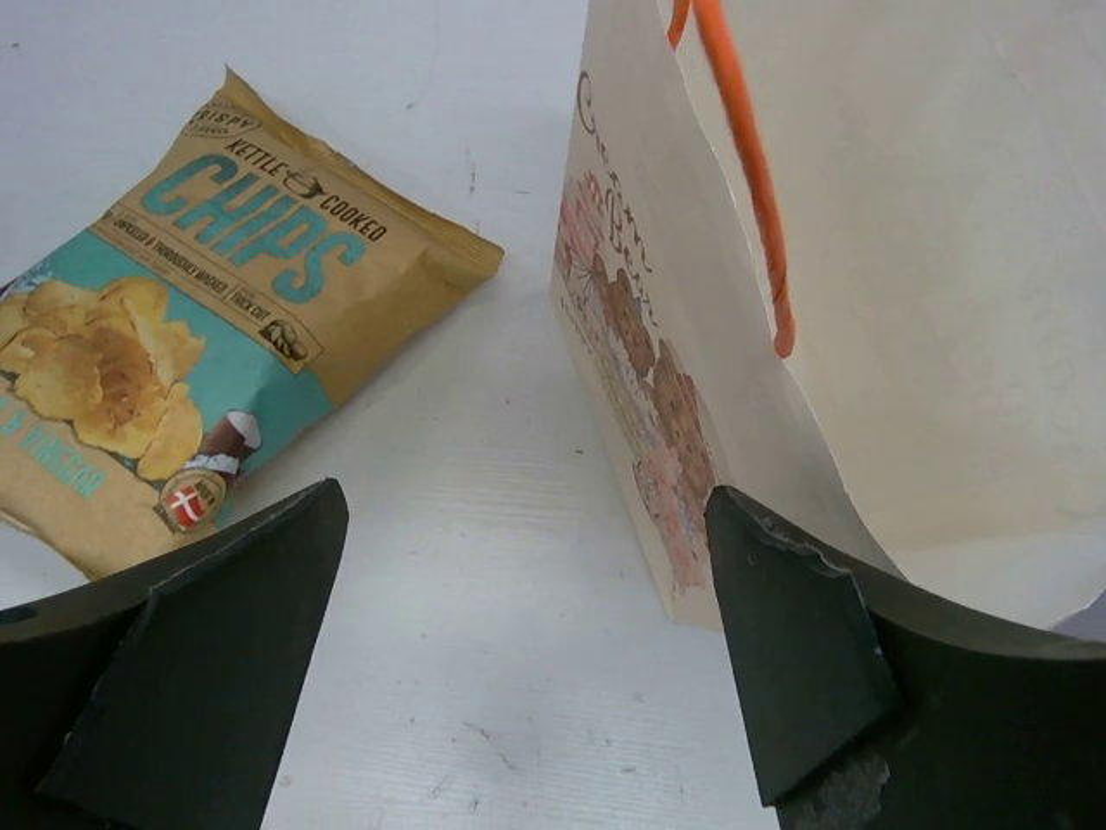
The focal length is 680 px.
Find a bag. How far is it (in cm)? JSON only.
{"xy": [244, 289], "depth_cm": 32.5}
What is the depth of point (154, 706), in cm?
7.9
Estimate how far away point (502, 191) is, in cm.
43.5
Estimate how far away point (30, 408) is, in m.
0.31
